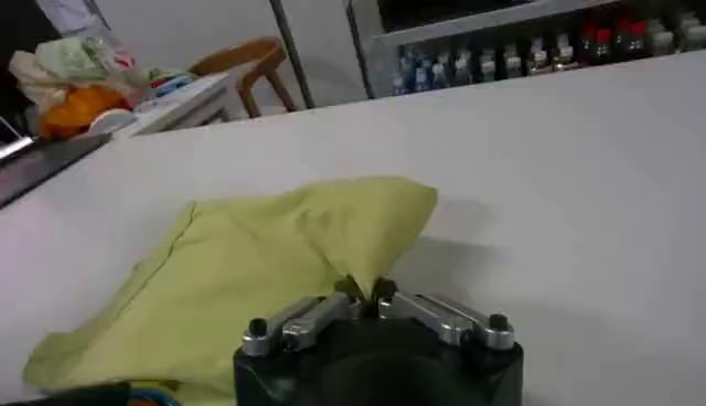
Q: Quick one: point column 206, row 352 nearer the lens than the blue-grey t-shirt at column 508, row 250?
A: I don't see any blue-grey t-shirt in this image.
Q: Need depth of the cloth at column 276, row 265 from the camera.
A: roughly 28.6cm
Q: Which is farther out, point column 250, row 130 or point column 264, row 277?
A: point column 250, row 130
